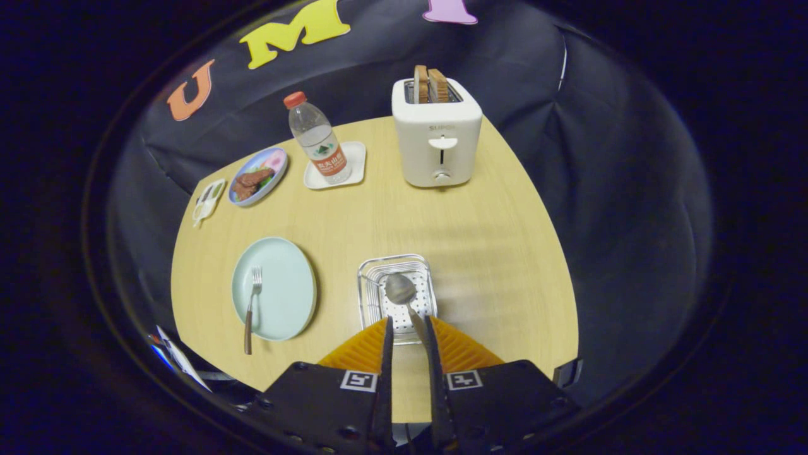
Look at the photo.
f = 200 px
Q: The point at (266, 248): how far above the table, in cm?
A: Approximately 2.0 centimeters.
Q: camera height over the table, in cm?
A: Approximately 29.6 centimeters.
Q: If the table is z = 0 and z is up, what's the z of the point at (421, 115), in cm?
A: Approximately 16.7 centimeters.
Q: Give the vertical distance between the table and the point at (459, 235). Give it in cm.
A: Approximately 0.0 centimeters.
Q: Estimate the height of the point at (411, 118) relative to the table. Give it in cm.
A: Approximately 16.5 centimeters.
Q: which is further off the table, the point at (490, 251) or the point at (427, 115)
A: The point at (427, 115).
